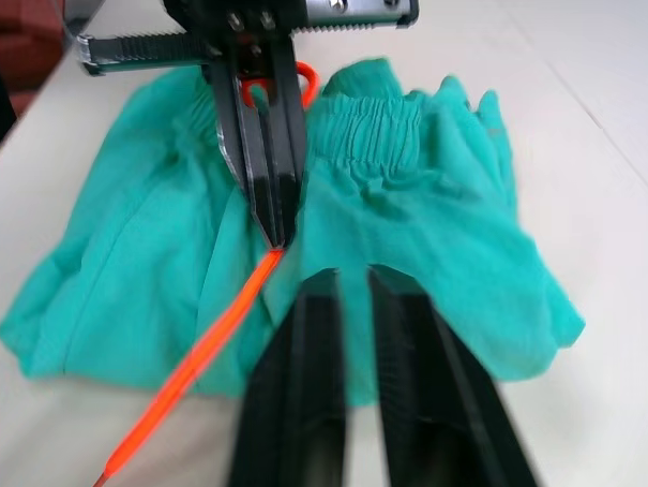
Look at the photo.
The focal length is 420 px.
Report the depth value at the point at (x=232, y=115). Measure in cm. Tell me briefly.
Measured from the camera, the point at (x=232, y=115) is 15.2 cm away.
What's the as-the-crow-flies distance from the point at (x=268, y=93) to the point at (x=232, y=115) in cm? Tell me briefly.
As the crow flies, the point at (x=268, y=93) to the point at (x=232, y=115) is 1.7 cm.
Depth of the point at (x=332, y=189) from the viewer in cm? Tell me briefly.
Relative to the camera, the point at (x=332, y=189) sits at a depth of 16.4 cm.
